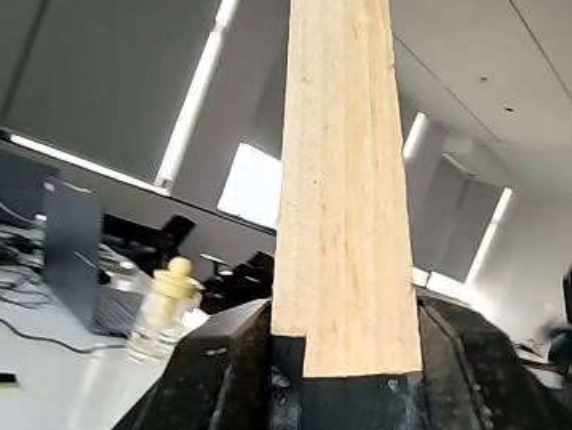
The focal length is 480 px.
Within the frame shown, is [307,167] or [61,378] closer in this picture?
[307,167]

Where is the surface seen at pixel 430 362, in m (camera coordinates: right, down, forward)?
(0.025, 0.026, 0.080)

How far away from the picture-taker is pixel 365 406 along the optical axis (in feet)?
0.271

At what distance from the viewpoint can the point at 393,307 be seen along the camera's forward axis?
0.094 meters

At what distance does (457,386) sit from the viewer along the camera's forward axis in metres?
0.065

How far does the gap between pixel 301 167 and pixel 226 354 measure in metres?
0.057

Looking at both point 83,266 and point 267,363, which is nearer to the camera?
point 267,363

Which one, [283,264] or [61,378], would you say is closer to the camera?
[283,264]

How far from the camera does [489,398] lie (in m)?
0.058

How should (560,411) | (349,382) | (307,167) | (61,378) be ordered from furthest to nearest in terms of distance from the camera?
(61,378)
(307,167)
(349,382)
(560,411)

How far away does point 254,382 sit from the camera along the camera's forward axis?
0.079 m

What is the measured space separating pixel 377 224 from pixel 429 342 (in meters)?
0.032

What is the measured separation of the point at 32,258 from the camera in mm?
1161

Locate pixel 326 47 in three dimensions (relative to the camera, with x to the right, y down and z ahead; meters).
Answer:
(0.011, -0.044, 0.136)

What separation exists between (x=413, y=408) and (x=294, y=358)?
2.4 cm

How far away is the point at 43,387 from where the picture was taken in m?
0.623

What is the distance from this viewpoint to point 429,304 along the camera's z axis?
0.294ft

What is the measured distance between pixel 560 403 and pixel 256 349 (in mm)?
48

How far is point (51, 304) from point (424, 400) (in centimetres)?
98.5

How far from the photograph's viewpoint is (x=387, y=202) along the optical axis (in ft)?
0.359

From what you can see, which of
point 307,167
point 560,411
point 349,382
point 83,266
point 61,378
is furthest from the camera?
point 83,266

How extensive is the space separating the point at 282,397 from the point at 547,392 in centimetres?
4.6

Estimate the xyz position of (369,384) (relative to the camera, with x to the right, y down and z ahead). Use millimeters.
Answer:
(15, 31, 85)
